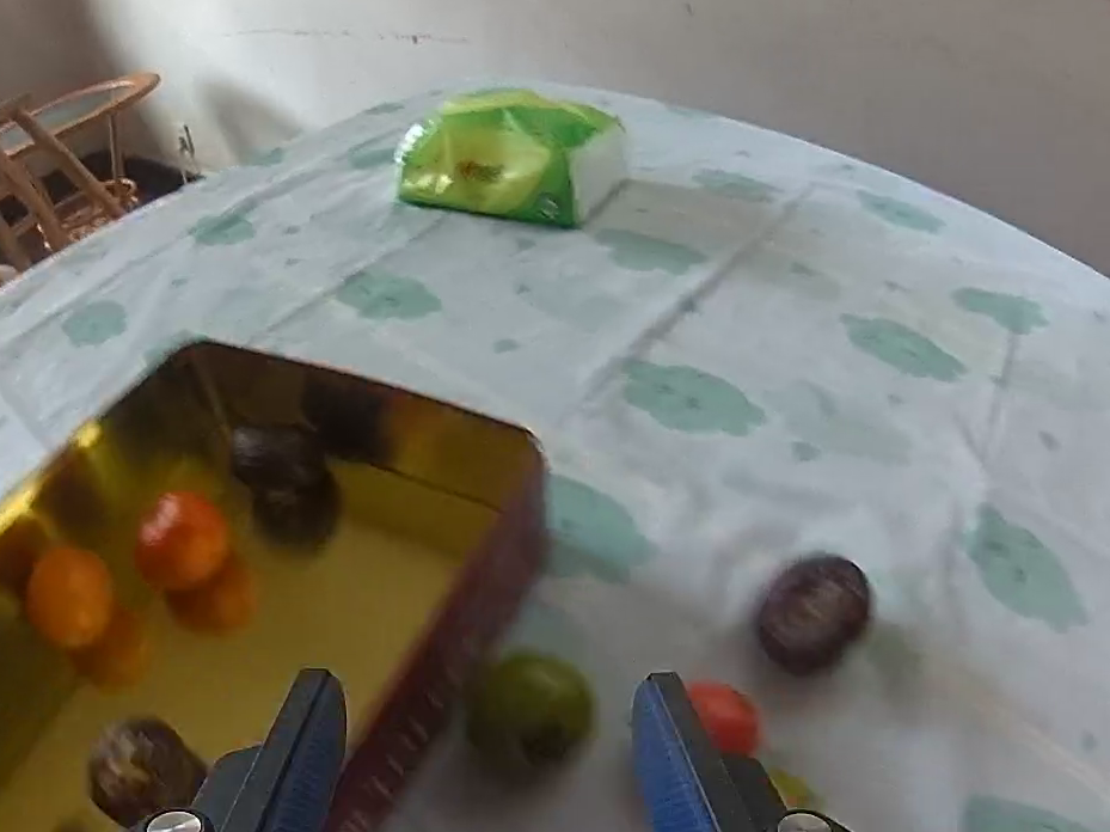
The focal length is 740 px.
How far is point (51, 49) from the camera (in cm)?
204.6
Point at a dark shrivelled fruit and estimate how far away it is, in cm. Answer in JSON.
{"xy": [816, 606], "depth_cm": 21.2}
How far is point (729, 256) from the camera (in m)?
0.404
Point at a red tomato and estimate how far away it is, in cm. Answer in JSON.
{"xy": [730, 720], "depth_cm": 18.9}
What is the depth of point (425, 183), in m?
0.461
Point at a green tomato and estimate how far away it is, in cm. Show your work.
Location: (531, 709)
Opposite edges: (484, 757), (574, 667)
Apparent span = √((574 - 484)² + (757 - 667)²) = 127 px
Actual span ≈ 3.5 cm
Depth = focal length × actual span / apparent span = 740 × 3.5 / 127 = 20.4 cm
